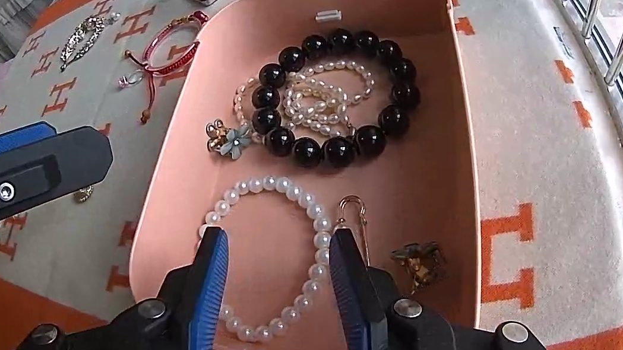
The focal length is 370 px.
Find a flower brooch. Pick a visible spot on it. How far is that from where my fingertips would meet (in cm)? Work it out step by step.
Where the fingertips would meet: at (279, 249), depth ≈ 12.9 cm
Flower brooch: at (226, 141), depth ≈ 21.8 cm
Ahead = object depth - fingertip depth = 21.8 - 12.9 = 8.9 cm
Right of the fingertips ≈ -3.1 cm
Down from the fingertips ≈ -4.1 cm
Distance = √(ahead² + right² + down²) = √(8.9² + (-3.1)² + (-4.1)²) = 10.3 cm
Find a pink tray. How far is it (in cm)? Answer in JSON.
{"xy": [417, 192], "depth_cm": 17.3}
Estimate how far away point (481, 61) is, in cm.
20.1
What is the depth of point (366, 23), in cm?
22.1
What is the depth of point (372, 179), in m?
0.19
